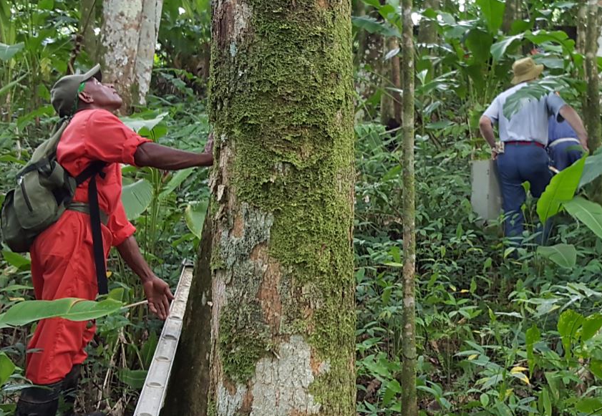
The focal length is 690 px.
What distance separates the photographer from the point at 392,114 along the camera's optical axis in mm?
7812

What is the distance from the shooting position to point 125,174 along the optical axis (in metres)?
4.53

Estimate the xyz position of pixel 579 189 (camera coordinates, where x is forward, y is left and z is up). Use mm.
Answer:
(5325, -2191, 147)

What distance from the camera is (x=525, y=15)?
12212 mm

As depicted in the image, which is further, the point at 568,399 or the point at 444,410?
the point at 444,410

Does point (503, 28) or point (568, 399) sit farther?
point (503, 28)

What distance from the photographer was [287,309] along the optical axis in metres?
1.58

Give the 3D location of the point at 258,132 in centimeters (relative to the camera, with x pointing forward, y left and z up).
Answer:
(162, 10, 18)

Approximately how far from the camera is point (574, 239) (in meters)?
4.90

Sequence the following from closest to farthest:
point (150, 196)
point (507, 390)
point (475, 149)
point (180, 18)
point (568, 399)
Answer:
1. point (568, 399)
2. point (507, 390)
3. point (150, 196)
4. point (475, 149)
5. point (180, 18)

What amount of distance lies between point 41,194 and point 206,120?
10.0 feet

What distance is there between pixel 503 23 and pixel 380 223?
352 centimetres

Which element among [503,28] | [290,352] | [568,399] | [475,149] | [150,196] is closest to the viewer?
[290,352]

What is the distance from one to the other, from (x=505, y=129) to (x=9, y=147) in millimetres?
3795

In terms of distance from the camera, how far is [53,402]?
10.8 ft

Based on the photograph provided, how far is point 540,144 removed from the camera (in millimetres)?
5280

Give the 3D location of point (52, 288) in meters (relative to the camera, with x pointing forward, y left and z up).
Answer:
(3.37, 1.20, -0.39)

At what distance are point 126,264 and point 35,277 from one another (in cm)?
65

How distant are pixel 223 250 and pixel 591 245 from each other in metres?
3.91

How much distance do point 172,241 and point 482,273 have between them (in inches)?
83.3

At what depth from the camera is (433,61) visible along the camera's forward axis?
22.3ft

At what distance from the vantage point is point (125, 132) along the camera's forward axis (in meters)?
3.14

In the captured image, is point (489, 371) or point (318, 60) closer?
point (318, 60)
